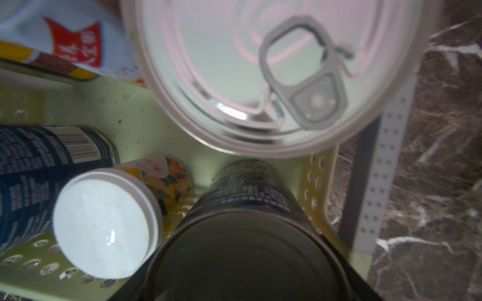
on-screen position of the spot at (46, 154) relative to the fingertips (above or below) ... above
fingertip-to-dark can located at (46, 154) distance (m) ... 0.14
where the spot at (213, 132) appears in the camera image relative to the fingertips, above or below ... above
